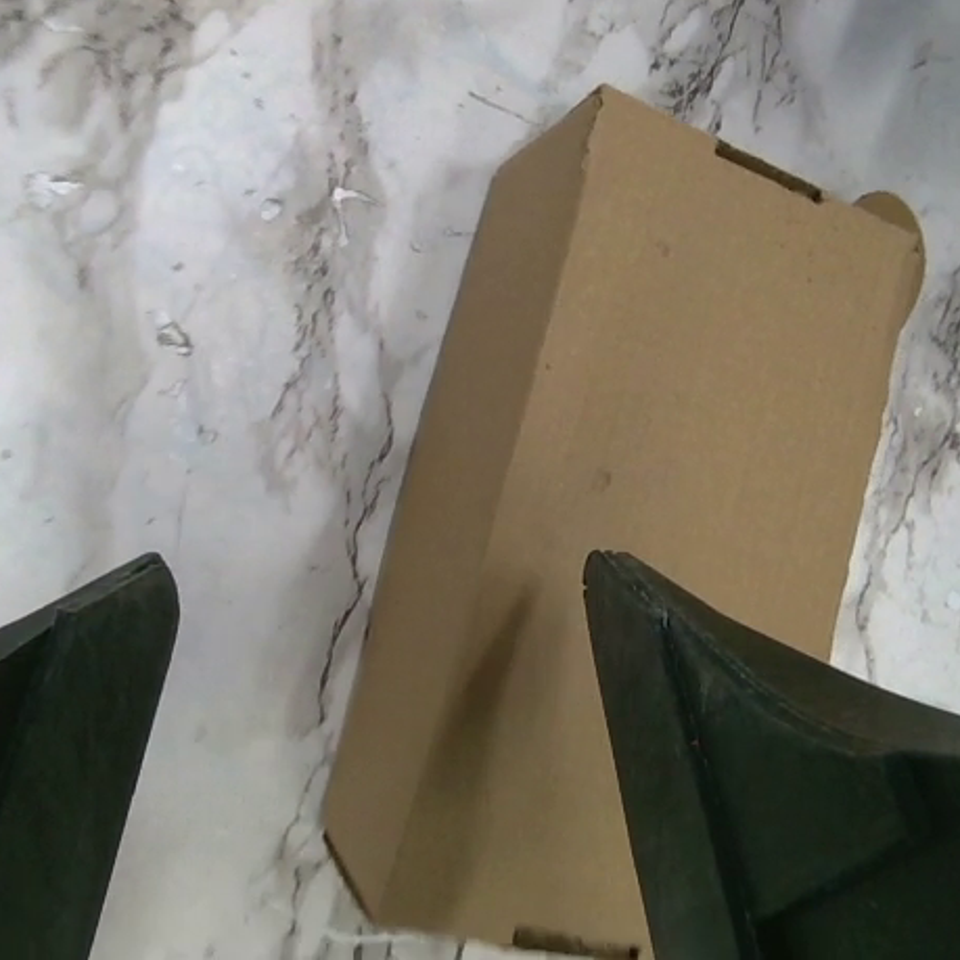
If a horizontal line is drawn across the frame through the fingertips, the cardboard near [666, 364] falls above it.
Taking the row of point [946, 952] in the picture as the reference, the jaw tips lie above it.
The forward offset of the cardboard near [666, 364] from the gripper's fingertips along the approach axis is 2 in.
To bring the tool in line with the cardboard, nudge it right.
